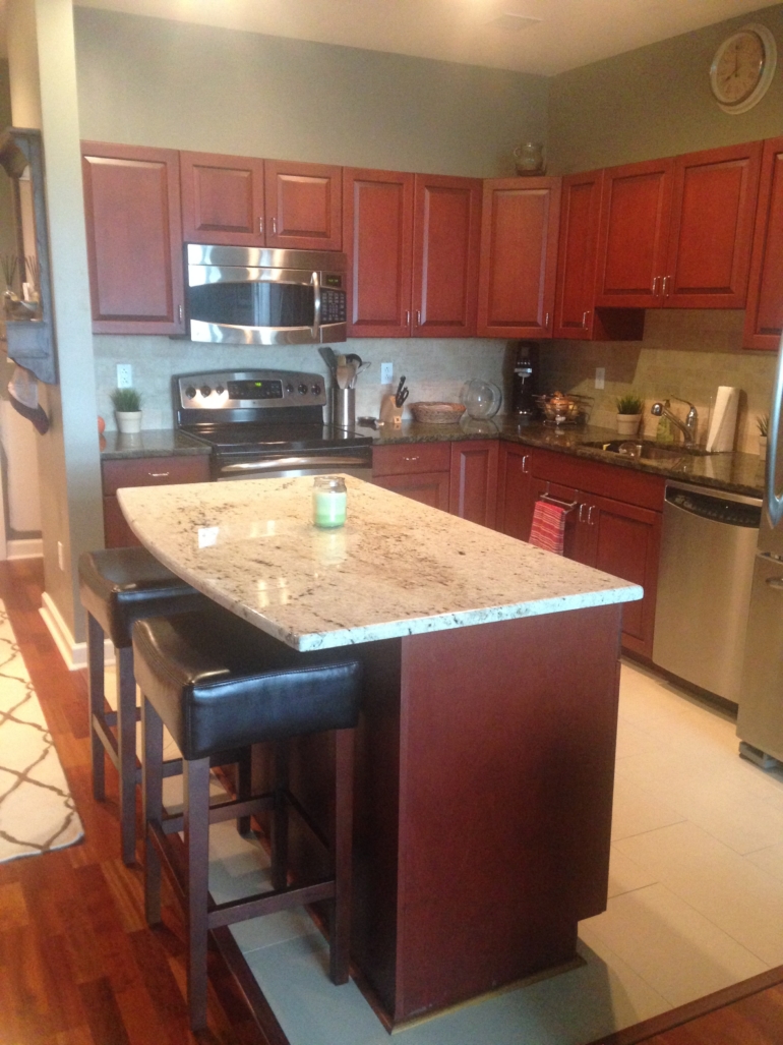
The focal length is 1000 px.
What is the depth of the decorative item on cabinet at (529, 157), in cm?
492.7
